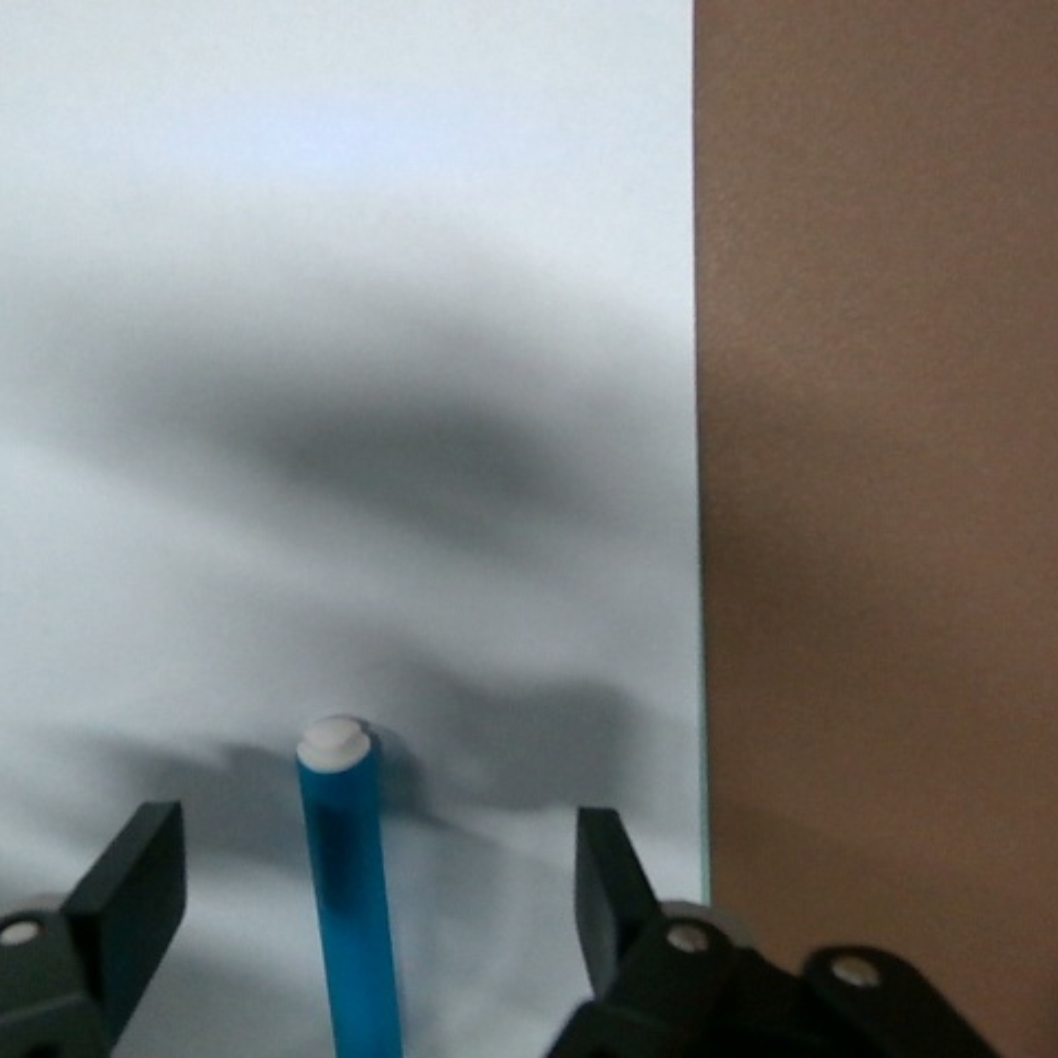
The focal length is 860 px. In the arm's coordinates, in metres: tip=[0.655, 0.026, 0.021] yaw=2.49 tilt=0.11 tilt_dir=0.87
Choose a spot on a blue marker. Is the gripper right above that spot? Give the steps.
Blue marker: at (342, 882)
Spot straight below the gripper: (389, 808)
Offset right in the picture ≈ -0.009 m
Offset up in the picture ≈ -0.014 m
Picture right, in the arm's axes = (cos(yaw), sin(yaw)) = (cos(2.49), sin(2.49)) = (-0.795, 0.606)
Picture up, in the arm's axes = (-sin(yaw), cos(yaw)) = (-0.606, -0.795)
Move = offset right × picture right + offset up × picture up = -0.009 × (-0.795, 0.606) + (-0.014) × (-0.606, -0.795) = (0.016, 0.006) m
Target = tip + move = (0.655, 0.026) + (0.016, 0.006) = (0.671, 0.032) m
Length of the move = √(0.016² + 0.006²) = 0.017 m
Lined up (within 0.02 m)? 0.017 < 0.02, so yes
